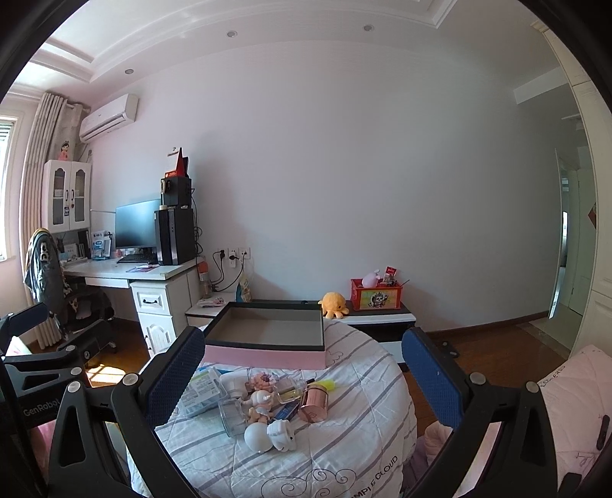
How far does the small doll near (260,404) sit from the rose-gold cup near (314,402)? I need it in centimetres. A rough figure will do. Don't use digits.
nine centimetres
Could you estimate how far point (343,360) is from the camera? I need it in centimetres. A rough figure will do. Don't use digits.
forty-nine centimetres
depth from camera for point (390,313)
I need it in centimetres. A rough figure will do. Don't use digits.
one hundred forty-five centimetres
